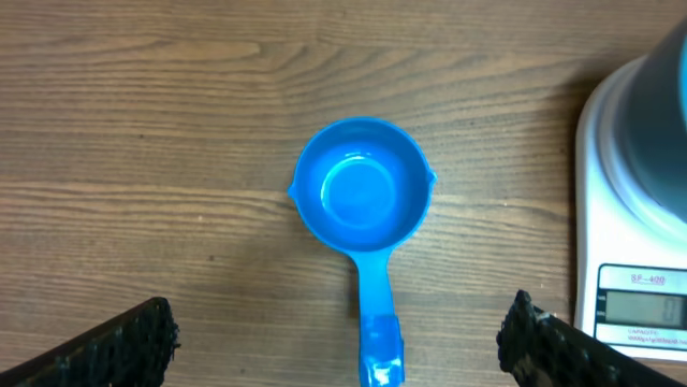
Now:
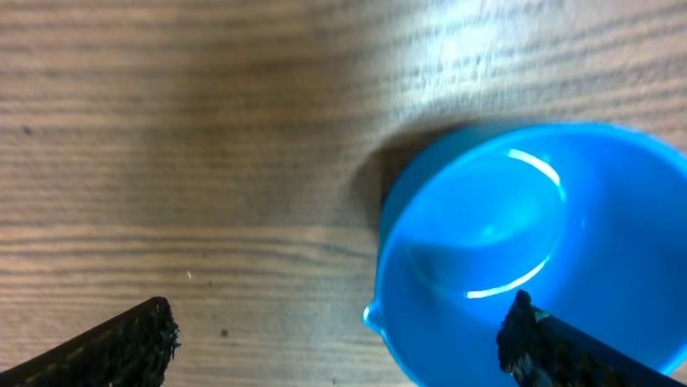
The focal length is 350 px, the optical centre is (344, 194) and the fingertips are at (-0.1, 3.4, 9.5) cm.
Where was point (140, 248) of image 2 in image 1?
[177, 200]
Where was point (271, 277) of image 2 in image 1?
[245, 221]
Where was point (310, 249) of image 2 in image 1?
[270, 205]
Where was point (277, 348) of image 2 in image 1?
[242, 270]
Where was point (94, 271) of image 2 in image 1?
[146, 213]
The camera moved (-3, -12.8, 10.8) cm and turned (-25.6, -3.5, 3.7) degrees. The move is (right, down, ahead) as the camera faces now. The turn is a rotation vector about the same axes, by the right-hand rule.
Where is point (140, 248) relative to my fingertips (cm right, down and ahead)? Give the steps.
Same point in image 1: (177, 200)
Lens distortion: small
With the camera's turn undone = (177, 200) rotated by (25.6, 3.5, -3.7) degrees = (185, 47)
Parallax in y = 47 − 248 = -201 px
Pixels from centre = 47 − 194 = -147 px
Depth = (focal length × move down − pixels from centre × move ahead) ÷ parallax = (350 × (-12.8) − (-147) × 10.8) ÷ (-201) = (-4480 − (-1587.6)) ÷ (-201) = -2892.4 ÷ (-201) = 14.4 cm
Right of the camera = (x − centre x) × depth ÷ focal length = (140 − 344) × 14.4 ÷ 350 = -8.4 cm
Down from the camera = (y − centre y) × depth ÷ focal length = (248 − 194) × 14.4 ÷ 350 = 2.2 cm
Offset = (right, down, depth) − fingertips = (-8.4, 2.2, 14.4) − (-0.1, 3.4, 9.5) = (-8.3, -1.2, 4.9) cm
Would closing now pinch that exact spot? no
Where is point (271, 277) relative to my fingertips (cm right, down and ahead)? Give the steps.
Same point in image 1: (245, 221)
Lens distortion: small
With the camera's turn undone = (245, 221) rotated by (25.6, 3.5, -3.7) degrees = (259, 66)
Parallax in y = 66 − 277 = -211 px
Pixels from centre = 66 − 194 = -128 px
Depth = (focal length × move down − pixels from centre × move ahead) ÷ parallax = (350 × (-12.8) − (-128) × 10.8) ÷ (-211) = (-4480 − (-1382.4)) ÷ (-211) = -3097.6 ÷ (-211) = 14.7 cm
Right of the camera = (x − centre x) × depth ÷ focal length = (271 − 344) × 14.7 ÷ 350 = -3.1 cm
Down from the camera = (y − centre y) × depth ÷ focal length = (277 − 194) × 14.7 ÷ 350 = 3.5 cm
Offset = (right, down, depth) − fingertips = (-3.1, 3.5, 14.7) − (-0.1, 3.4, 9.5) = (-3.0, 0.1, 5.2) cm
Would closing now pinch that exact spot? no
